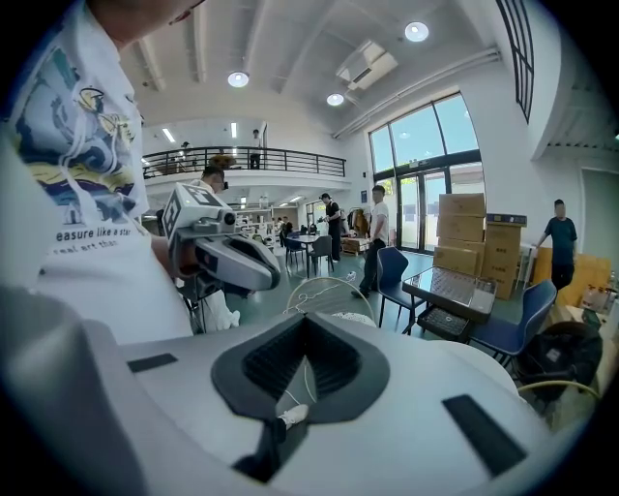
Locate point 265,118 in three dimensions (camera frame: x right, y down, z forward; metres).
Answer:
(-1.634, -4.707, 4.331)

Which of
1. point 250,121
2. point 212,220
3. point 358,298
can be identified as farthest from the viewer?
point 250,121

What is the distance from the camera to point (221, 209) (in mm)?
175

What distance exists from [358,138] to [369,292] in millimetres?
5531

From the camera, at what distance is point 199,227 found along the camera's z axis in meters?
0.146

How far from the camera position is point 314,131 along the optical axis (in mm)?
4987

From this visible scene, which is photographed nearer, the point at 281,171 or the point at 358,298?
the point at 358,298

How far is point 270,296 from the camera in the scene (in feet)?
7.365

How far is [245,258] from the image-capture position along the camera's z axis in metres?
0.138

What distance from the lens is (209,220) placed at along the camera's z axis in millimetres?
161

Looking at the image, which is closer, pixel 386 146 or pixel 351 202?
pixel 386 146

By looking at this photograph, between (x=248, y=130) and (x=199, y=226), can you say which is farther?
(x=248, y=130)

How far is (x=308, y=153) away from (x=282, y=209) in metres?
2.545

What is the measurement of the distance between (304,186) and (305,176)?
0.339 m

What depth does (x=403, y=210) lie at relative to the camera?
13.290 feet

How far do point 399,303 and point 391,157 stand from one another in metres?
4.805

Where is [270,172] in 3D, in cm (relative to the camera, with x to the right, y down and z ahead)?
(-124.6, -230.2, 431.3)

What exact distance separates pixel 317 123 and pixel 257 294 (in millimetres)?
6484

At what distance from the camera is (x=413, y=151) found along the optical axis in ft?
10.792

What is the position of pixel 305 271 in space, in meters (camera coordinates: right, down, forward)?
(-0.097, 0.605, 3.287)

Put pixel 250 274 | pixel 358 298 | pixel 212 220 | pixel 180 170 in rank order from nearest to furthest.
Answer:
pixel 250 274 < pixel 212 220 < pixel 358 298 < pixel 180 170

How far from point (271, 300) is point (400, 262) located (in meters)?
1.839

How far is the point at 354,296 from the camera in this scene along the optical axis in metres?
2.006
